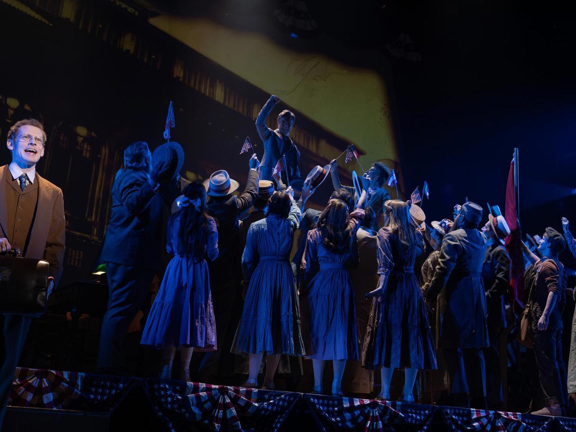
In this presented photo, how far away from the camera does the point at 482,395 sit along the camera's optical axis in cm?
570

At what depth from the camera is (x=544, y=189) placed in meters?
10.4

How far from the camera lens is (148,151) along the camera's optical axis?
5.21m

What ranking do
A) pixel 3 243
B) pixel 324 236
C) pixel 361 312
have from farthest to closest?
1. pixel 361 312
2. pixel 324 236
3. pixel 3 243

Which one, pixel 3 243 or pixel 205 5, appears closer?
pixel 3 243

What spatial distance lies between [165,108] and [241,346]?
3.80 m

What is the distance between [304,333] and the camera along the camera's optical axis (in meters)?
5.19

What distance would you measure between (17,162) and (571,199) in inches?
379

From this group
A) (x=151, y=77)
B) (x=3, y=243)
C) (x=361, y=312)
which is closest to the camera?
(x=3, y=243)

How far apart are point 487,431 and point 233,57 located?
19.2 feet

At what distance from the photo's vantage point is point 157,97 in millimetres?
7432

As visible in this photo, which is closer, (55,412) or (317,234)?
(55,412)

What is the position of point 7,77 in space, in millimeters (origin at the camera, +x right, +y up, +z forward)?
(-3102, 1534, 6326)

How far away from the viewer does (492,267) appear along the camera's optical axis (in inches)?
265

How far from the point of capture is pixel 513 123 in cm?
1023

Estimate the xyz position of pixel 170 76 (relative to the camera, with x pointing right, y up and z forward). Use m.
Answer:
(-1.56, 1.84, 7.62)

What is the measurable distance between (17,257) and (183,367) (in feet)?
6.28

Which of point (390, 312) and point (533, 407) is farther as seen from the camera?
point (533, 407)

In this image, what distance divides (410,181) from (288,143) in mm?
3717

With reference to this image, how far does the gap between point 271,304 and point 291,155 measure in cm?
241

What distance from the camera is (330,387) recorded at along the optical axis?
20.0ft

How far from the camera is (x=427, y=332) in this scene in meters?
5.31

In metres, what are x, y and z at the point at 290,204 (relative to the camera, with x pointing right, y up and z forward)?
(0.02, 0.10, 5.20)
